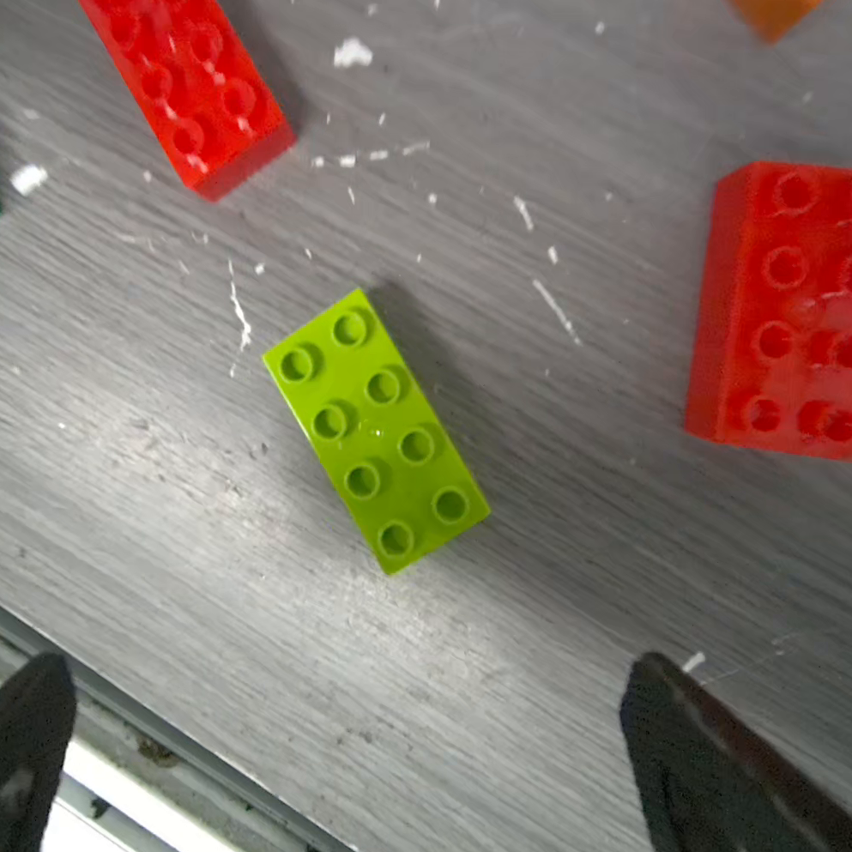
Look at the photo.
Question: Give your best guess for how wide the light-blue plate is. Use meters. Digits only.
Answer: no light-blue plate in view

Question: Camera-to-lone lime brick range? Use meters. Digits only.
Answer: 0.147

